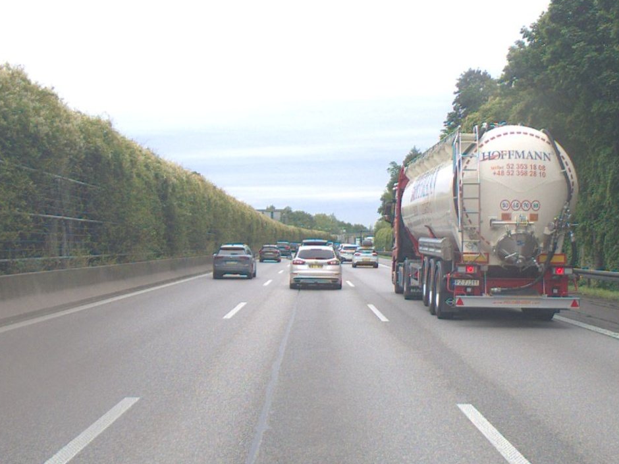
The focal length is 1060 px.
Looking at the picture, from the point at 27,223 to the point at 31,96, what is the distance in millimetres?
2791

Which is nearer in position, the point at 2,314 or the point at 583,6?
the point at 2,314

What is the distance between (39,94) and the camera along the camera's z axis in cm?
2588

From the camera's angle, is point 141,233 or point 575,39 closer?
point 575,39

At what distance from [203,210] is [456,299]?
38514 millimetres

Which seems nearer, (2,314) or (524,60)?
(2,314)

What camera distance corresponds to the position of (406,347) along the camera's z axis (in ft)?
52.2

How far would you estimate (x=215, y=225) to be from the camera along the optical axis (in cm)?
6879

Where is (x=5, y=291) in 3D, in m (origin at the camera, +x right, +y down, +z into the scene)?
(-5.79, 1.07, 20.45)

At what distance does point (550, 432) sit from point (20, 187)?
16.8 m

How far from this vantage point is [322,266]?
35373 millimetres

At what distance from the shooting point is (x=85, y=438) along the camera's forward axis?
27.4 feet

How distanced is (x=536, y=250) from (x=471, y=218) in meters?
1.32

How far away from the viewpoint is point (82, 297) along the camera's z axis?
2649 cm

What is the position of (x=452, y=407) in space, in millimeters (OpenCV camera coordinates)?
(1356, 1594, 10067)

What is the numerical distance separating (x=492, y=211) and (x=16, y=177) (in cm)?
1064

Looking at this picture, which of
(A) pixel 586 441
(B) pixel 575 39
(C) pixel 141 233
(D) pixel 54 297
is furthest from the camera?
(C) pixel 141 233

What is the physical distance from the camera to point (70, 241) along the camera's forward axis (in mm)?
30361

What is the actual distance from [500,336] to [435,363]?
4355mm

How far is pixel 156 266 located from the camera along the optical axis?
40.0m

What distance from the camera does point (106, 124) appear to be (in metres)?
33.0

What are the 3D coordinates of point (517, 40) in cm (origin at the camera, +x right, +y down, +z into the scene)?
(831, -728, 4221)

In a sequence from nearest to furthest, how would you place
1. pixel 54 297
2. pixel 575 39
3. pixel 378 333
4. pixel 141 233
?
pixel 378 333 < pixel 54 297 < pixel 575 39 < pixel 141 233
